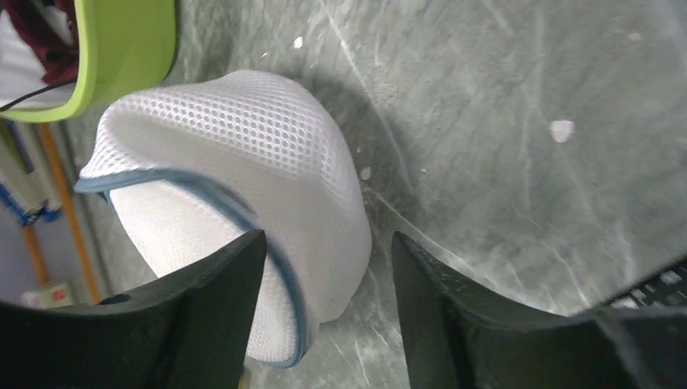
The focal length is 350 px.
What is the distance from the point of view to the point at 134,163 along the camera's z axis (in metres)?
0.157

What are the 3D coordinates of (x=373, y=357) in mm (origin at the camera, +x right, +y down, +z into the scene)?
(22, 116, 252)

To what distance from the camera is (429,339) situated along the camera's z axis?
83 mm

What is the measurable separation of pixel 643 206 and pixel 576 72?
0.214 ft

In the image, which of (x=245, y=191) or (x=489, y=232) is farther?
(x=489, y=232)

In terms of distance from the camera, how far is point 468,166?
7.33 inches

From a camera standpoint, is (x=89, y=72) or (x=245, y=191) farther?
(x=89, y=72)

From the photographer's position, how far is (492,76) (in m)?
0.170

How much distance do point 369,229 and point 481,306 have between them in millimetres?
139

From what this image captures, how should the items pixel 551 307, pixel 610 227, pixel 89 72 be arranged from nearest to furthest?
1. pixel 610 227
2. pixel 551 307
3. pixel 89 72

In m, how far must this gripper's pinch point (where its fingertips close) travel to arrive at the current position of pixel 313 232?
0.037

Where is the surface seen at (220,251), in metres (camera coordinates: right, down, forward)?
(-0.039, 0.018, 0.112)

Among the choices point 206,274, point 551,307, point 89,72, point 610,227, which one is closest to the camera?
point 206,274

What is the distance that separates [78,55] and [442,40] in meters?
0.318

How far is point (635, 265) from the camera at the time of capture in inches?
6.19

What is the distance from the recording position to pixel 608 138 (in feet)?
0.499

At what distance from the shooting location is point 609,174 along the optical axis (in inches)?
6.09

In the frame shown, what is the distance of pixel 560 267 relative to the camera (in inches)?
6.85

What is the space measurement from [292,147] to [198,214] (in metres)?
0.059

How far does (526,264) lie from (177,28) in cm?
30.1

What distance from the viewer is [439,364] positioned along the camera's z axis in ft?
0.247

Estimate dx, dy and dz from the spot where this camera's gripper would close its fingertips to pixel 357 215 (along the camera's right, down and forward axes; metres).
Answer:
(0.015, -0.007, 0.048)

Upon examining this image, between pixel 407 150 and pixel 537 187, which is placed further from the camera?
pixel 407 150

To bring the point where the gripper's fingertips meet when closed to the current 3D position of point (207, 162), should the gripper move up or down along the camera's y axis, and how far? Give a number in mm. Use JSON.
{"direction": "up", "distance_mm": 34}

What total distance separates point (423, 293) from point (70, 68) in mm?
361

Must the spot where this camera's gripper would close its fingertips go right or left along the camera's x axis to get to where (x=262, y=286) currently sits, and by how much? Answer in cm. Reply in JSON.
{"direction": "left", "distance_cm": 3.4}

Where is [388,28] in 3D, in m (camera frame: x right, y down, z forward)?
(0.025, -0.092, 0.191)
